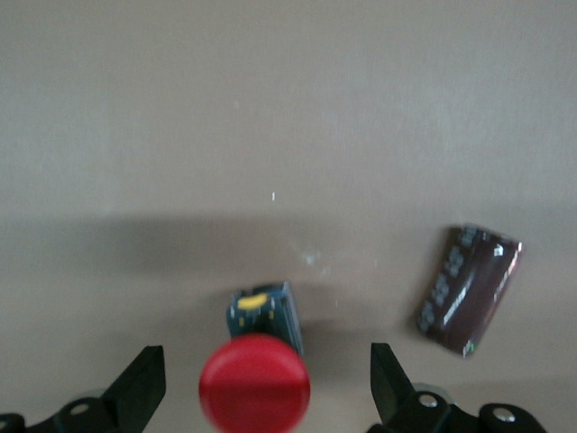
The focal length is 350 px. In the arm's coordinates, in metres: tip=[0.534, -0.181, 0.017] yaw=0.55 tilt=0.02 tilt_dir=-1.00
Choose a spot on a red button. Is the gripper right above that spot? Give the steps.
Red button: pixel (254, 387)
Where the gripper would land: (269, 352)
Error right in the picture ~ -0.003 m
Error up in the picture ~ 0.009 m, ignoring height (the point only appears below the landing spot because of the viewpoint)
Picture right, in the arm's axes = (cos(yaw), sin(yaw)) = (cos(0.55), sin(0.55)) = (0.853, 0.523)
Picture up, in the arm's axes = (-sin(yaw), cos(yaw)) = (-0.523, 0.853)
Move = error right * picture right + error up * picture up = -0.003 * (0.853, 0.523) + 0.009 * (-0.523, 0.853) = (-0.007, 0.006) m
Goal = tip + move = (0.534, -0.181) + (-0.007, 0.006) = (0.527, -0.175) m
Distance to move = sqrt((-0.007)**2 + 0.006**2) = 0.009 m
Lined up (within 0.02 m)? 0.009 < 0.02, so yes
